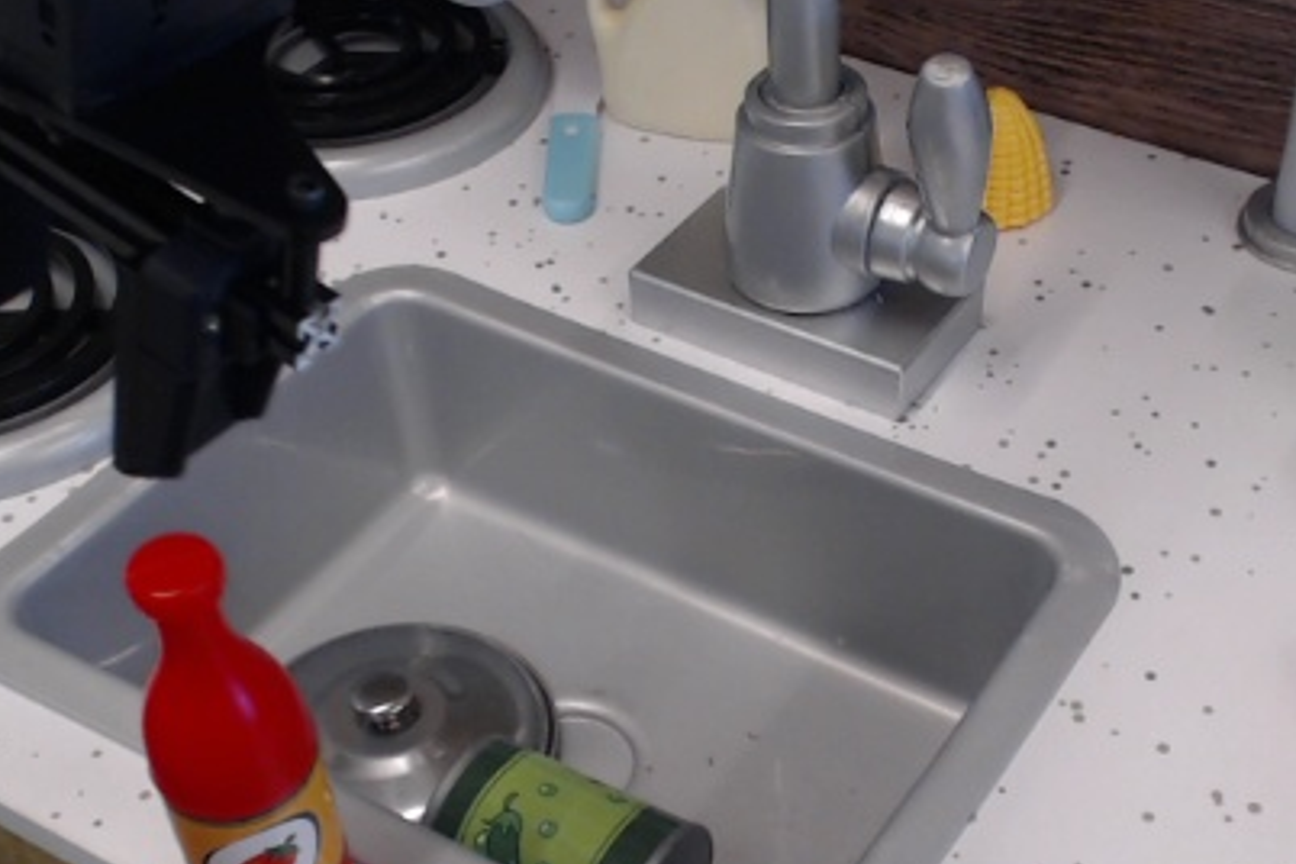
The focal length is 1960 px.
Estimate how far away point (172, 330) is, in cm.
29.7
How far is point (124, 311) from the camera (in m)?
0.301
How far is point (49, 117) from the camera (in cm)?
28.6
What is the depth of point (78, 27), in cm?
27.3
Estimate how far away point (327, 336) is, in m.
0.307
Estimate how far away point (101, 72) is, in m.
0.281
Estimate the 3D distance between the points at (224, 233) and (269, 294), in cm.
1.1
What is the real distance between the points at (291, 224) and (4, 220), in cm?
9.0
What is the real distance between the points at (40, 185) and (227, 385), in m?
0.043
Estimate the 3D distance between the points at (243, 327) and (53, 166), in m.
0.039
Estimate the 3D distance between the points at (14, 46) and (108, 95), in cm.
1.4
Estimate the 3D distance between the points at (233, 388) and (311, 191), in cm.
5.7
